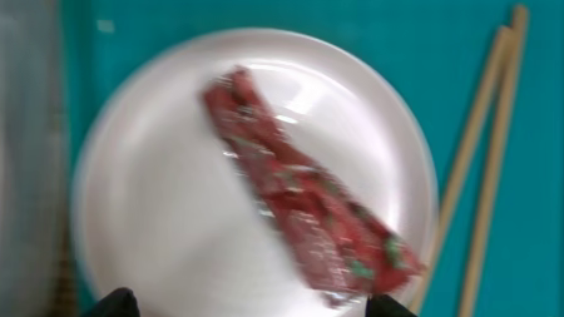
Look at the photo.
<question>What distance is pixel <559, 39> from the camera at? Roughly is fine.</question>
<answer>Roughly 26 centimeters.</answer>
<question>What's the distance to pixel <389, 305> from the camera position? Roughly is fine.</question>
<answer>Roughly 9 centimeters.</answer>
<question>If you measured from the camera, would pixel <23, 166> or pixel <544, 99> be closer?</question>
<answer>Pixel <23, 166>.</answer>
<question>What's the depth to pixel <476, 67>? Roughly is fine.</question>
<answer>Roughly 25 centimeters.</answer>
